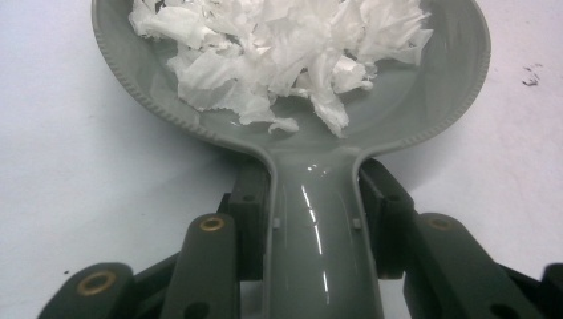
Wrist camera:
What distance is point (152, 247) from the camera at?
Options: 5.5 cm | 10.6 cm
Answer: 10.6 cm
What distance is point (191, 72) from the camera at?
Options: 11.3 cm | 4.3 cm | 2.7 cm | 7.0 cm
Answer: 11.3 cm
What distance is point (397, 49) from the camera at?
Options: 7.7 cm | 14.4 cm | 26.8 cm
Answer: 14.4 cm
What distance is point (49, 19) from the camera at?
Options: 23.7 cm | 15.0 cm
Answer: 15.0 cm
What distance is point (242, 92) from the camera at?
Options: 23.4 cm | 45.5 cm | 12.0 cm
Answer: 12.0 cm
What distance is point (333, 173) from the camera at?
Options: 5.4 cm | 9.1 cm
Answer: 9.1 cm
